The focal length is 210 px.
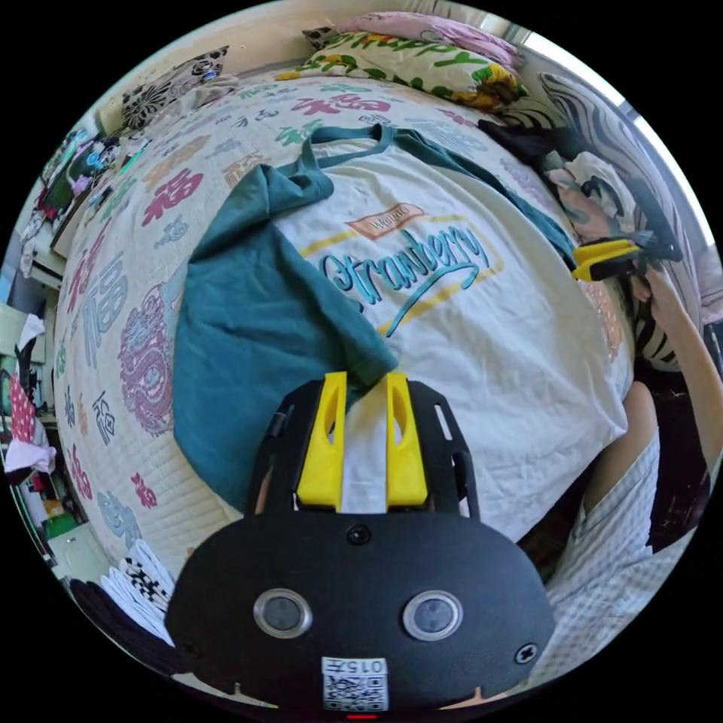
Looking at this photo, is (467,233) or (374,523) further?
(467,233)

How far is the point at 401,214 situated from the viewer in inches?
8.16

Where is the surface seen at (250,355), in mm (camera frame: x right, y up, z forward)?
(-103, 13, 174)

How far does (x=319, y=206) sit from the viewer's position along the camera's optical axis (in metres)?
0.201

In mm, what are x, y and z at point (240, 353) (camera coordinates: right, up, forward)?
(-114, 14, 174)

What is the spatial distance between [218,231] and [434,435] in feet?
0.881

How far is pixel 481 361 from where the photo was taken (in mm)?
193

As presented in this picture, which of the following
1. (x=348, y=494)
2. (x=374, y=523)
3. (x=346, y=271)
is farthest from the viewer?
(x=346, y=271)

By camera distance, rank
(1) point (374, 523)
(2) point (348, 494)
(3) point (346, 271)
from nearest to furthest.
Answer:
(1) point (374, 523)
(2) point (348, 494)
(3) point (346, 271)

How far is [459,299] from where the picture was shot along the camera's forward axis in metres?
0.204

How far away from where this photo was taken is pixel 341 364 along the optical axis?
17.9 centimetres

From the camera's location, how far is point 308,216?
19.9 cm

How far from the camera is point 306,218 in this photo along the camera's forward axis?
0.652 feet

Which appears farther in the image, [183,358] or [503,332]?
[503,332]

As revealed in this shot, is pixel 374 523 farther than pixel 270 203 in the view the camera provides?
No

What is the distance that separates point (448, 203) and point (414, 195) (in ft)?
0.160

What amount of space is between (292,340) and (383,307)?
0.088 m

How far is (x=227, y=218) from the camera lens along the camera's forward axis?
168mm

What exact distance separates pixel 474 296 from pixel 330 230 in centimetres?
17.4

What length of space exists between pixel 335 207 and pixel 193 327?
0.204m

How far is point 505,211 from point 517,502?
0.423 m

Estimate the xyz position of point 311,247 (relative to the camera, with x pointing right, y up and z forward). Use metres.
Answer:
(-0.056, 0.128, 0.196)

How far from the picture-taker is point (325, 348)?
18.0 centimetres
